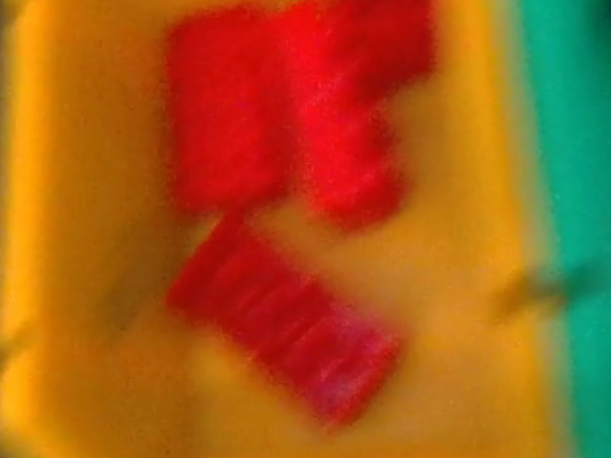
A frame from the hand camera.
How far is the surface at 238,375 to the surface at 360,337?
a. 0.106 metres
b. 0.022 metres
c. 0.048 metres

c

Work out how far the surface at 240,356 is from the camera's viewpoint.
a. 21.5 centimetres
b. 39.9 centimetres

a

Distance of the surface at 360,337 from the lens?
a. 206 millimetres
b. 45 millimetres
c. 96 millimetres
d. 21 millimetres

a

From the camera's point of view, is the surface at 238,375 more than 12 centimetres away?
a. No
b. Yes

b

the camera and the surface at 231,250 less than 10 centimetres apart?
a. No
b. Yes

a

